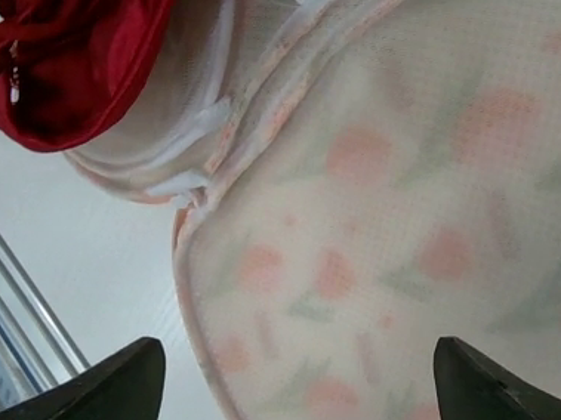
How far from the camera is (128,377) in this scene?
0.119m

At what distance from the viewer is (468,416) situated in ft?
0.377

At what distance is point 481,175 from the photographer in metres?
0.184

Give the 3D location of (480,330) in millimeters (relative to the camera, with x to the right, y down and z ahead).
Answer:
(69, 41, 192)

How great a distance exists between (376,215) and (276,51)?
0.221 ft

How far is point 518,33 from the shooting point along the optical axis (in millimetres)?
169

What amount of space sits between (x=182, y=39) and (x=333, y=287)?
11.1 cm

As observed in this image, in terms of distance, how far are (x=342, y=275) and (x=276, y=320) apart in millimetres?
44

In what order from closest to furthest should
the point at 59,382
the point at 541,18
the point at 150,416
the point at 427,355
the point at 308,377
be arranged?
the point at 150,416 → the point at 541,18 → the point at 427,355 → the point at 308,377 → the point at 59,382

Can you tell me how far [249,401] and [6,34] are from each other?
18.9 centimetres

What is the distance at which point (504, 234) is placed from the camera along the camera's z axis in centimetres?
18.2

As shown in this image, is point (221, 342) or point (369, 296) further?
point (221, 342)

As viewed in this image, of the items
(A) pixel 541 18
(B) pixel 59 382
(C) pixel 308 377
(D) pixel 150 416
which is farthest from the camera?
(B) pixel 59 382

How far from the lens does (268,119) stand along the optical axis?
21.9 cm

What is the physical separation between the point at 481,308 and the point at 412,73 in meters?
0.081

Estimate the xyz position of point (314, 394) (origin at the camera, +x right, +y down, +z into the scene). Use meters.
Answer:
(0.015, 0.080, 0.246)

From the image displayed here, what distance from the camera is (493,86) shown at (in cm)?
17.6

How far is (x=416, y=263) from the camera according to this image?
0.204m

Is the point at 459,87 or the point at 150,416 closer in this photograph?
the point at 150,416

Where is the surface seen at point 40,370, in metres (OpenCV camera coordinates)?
(-0.169, 0.113, 0.407)

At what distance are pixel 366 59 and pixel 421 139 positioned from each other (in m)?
0.032

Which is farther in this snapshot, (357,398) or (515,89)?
(357,398)

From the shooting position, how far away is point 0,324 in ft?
1.418
